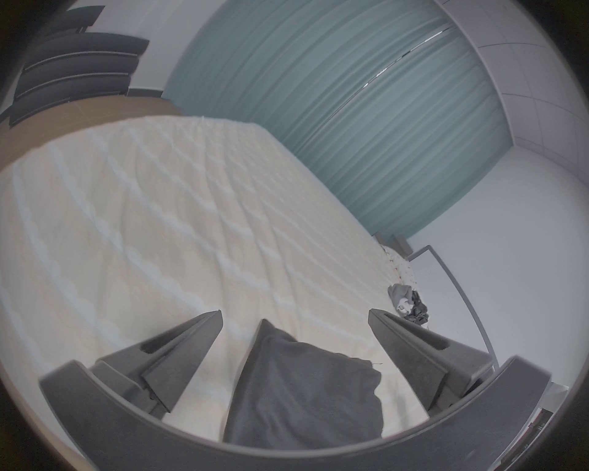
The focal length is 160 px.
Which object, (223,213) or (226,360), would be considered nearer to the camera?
(226,360)

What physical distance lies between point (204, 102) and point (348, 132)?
143.6 cm

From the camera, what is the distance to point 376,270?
0.819 meters

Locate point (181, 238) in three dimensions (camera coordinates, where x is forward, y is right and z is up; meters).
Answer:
(0.178, -0.143, -0.004)

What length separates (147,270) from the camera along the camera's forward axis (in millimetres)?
128

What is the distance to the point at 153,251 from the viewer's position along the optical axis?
14.3 centimetres

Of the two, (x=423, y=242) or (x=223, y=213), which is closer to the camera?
(x=223, y=213)

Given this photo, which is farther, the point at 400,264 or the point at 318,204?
the point at 400,264

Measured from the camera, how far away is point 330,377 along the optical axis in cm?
18.7

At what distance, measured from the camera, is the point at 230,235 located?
244 millimetres

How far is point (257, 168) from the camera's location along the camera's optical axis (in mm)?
486

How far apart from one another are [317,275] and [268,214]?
0.600 feet

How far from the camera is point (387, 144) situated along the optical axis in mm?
1238

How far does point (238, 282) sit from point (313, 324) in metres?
0.157

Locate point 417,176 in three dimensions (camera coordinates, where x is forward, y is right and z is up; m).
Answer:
(1.349, 1.296, 0.617)

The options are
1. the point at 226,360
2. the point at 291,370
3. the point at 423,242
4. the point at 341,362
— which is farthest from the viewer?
the point at 423,242

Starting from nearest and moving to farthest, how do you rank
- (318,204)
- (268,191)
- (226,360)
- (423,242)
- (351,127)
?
(226,360) < (268,191) < (318,204) < (351,127) < (423,242)

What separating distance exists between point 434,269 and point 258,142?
186.8 centimetres

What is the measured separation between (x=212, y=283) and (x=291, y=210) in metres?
0.342

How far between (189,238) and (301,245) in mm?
259

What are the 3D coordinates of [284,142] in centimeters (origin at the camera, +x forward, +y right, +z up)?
(135.6, -7.7, 86.9)

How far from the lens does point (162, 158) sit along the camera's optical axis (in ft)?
0.713

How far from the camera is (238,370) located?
13.2 centimetres
